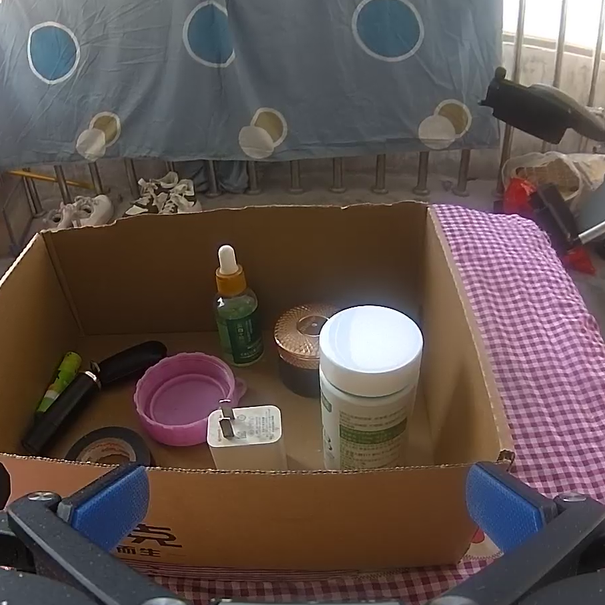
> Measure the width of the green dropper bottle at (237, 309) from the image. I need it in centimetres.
2.9
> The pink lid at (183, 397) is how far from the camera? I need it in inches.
13.5
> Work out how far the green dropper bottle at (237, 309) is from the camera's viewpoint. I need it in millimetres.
344
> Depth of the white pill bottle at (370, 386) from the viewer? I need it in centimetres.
22.7
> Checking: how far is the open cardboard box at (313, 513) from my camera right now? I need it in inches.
7.9
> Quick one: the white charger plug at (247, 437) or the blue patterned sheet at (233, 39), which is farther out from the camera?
blue patterned sheet
